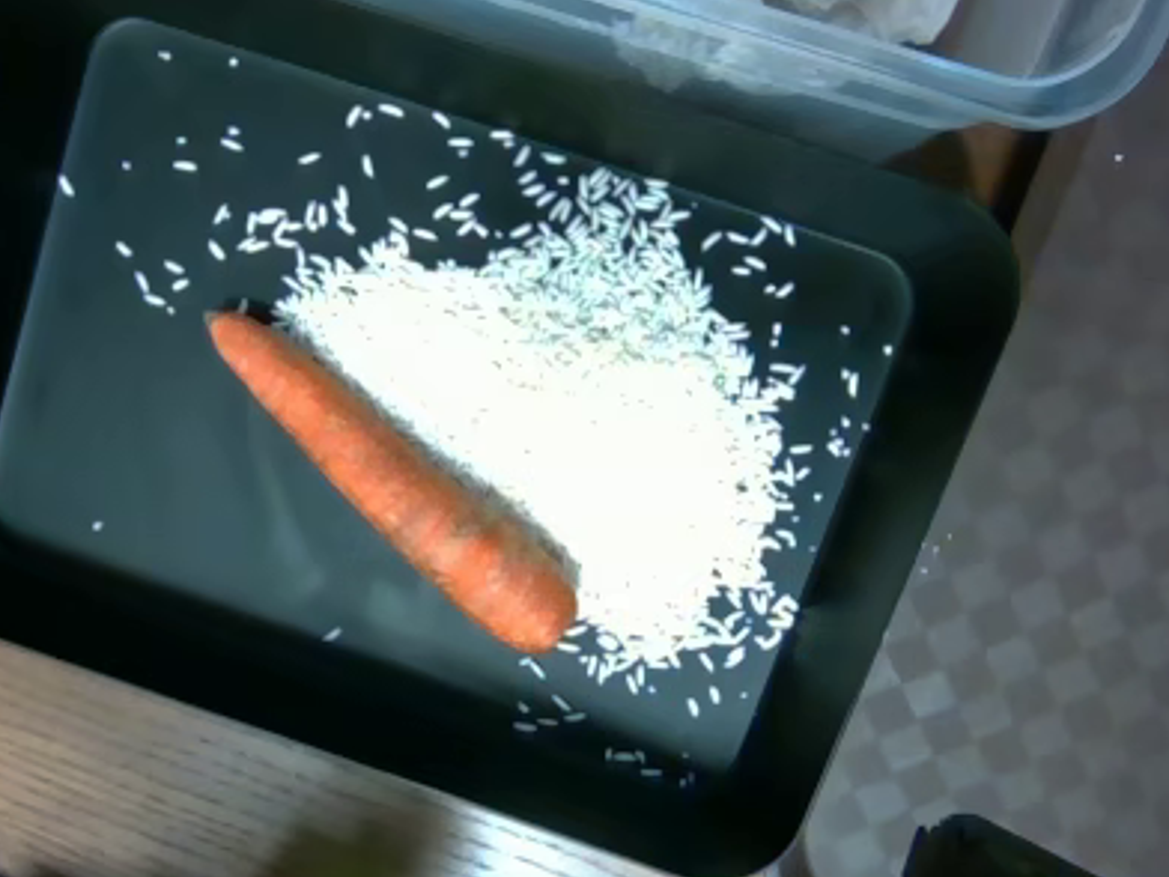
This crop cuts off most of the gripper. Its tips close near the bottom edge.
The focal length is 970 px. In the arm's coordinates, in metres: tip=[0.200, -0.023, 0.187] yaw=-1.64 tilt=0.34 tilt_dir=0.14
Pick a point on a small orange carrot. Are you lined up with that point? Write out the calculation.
Small orange carrot: pixel (460, 541)
Spot straight below the gripper: (488, 574)
Offset right in the picture ~ -0.008 m
Offset up in the picture ~ 0.009 m
Picture right, in the arm's axes = (cos(yaw), sin(yaw)) = (cos(-1.64), sin(-1.64)) = (-0.069, -0.998)
Picture up, in the arm's axes = (-sin(yaw), cos(yaw)) = (0.998, -0.069)
Move = offset right * picture right + offset up * picture up = -0.008 * (-0.069, -0.998) + 0.009 * (0.998, -0.069) = (0.010, 0.007) m
Goal = tip + move = (0.200, -0.023) + (0.010, 0.007) = (0.210, -0.016) m
Length of the move = sqrt(0.010**2 + 0.007**2) = 0.012 m
Lined up (within 0.02 m)? 0.012 < 0.02, so yes
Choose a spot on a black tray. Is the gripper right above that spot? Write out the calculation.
Black tray: pixel (70, 422)
Spot straight below the gripper: (488, 574)
Offset right in the picture ~ -0.130 m
Offset up in the picture ~ 0.041 m
Picture right, in the arm's axes = (cos(yaw), sin(yaw)) = (cos(-1.64), sin(-1.64)) = (-0.069, -0.998)
Picture up, in the arm's axes = (-sin(yaw), cos(yaw)) = (0.998, -0.069)
Move = offset right * picture right + offset up * picture up = -0.130 * (-0.069, -0.998) + 0.041 * (0.998, -0.069) = (0.050, 0.127) m
Goal = tip + move = (0.200, -0.023) + (0.050, 0.127) = (0.250, 0.104) m
Length of the move = sqrt(0.050**2 + 0.127**2) = 0.136 m
Lined up (within 0.02 m)? 0.136 >= 0.02, so no
